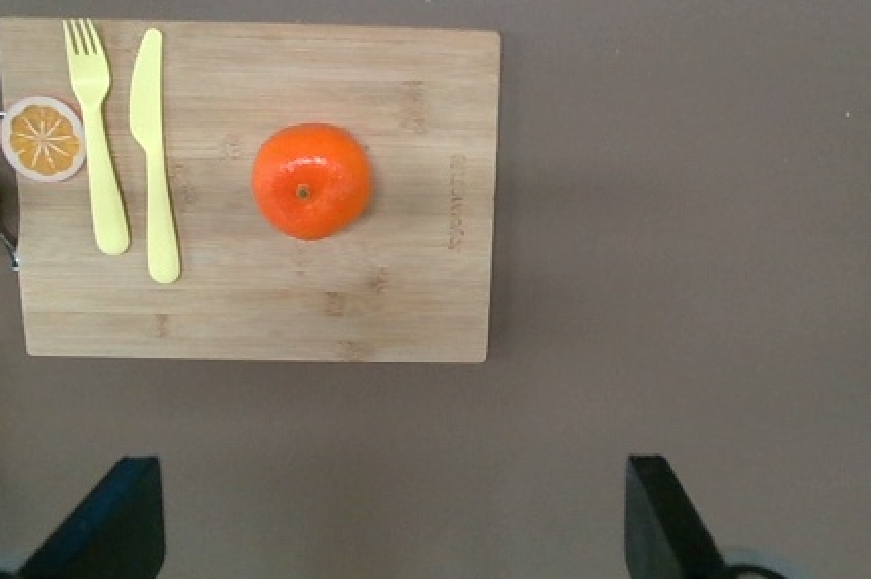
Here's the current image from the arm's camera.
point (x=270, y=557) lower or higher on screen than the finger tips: lower
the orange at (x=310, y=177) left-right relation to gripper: left
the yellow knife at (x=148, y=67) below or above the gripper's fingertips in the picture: above
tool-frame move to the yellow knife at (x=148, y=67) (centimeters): left by 18.5, up by 10.3 and forward by 35.9
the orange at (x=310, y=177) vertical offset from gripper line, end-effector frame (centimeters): up by 3.4
